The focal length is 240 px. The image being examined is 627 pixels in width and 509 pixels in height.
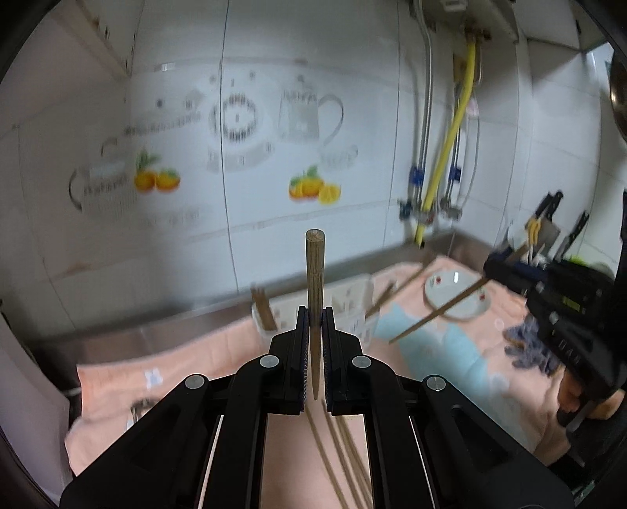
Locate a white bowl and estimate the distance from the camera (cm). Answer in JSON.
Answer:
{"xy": [450, 284], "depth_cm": 57.5}

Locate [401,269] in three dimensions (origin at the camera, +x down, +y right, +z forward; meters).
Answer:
(0.038, 0.207, 0.555)

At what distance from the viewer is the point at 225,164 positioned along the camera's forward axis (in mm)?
297

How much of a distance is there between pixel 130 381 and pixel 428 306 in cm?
65.5

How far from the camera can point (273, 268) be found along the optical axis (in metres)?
0.41

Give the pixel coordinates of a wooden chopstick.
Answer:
(314, 270)

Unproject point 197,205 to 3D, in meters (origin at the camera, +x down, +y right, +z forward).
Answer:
(-0.066, -0.163, 0.301)

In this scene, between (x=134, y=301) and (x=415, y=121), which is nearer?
(x=134, y=301)

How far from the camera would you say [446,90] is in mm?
434

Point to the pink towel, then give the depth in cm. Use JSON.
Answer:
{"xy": [176, 360], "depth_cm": 33.0}

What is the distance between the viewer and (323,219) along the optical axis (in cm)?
42.3

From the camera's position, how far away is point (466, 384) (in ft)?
1.08

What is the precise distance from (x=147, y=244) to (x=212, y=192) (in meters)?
0.12

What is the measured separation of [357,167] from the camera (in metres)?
0.41

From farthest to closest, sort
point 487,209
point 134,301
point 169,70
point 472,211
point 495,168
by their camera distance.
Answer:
point 472,211 → point 487,209 → point 495,168 → point 134,301 → point 169,70

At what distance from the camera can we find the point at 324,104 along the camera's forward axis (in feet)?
1.06

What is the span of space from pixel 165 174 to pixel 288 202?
0.631 feet

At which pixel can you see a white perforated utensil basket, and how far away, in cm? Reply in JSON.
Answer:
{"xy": [354, 301], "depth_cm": 40.6}

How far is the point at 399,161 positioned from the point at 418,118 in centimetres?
11.6

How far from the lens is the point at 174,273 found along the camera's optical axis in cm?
32.1

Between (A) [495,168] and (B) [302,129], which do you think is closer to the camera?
(B) [302,129]
